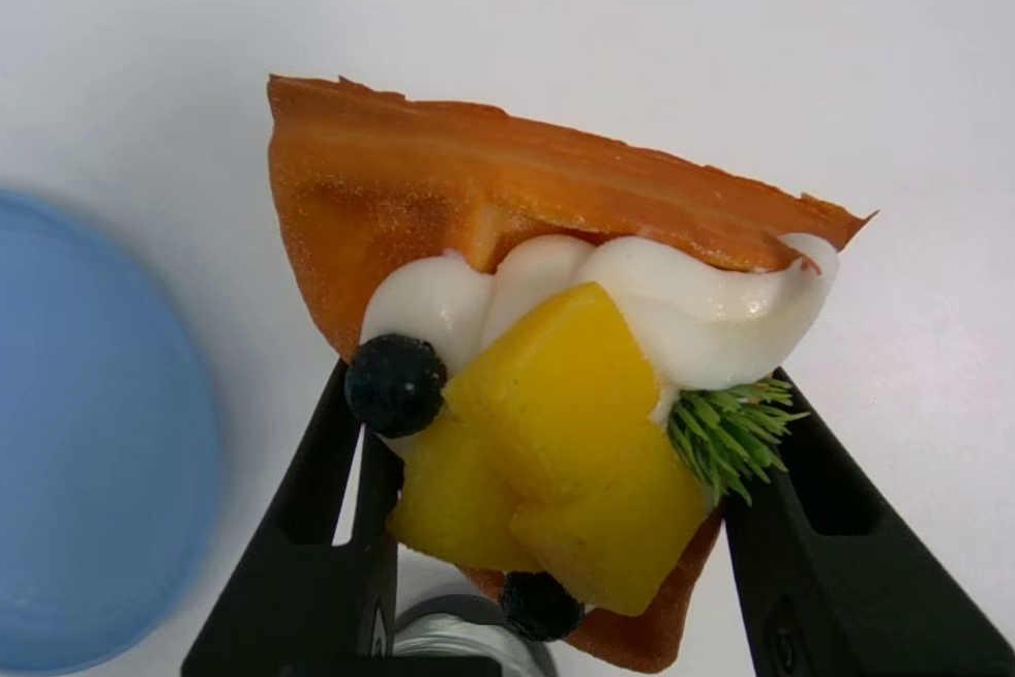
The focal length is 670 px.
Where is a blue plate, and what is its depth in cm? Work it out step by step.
Position in the image: (28, 464)
Endpoints: (27, 198), (27, 673)
Size in the image = 673 - 198 = 475 px
True size ≈ 20.1 cm
Distance = focal length · true size / size in the image = 670 · 20.1 / 475 = 28.4 cm
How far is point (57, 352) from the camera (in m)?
0.272
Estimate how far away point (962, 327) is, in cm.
22.5
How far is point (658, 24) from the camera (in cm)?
22.6
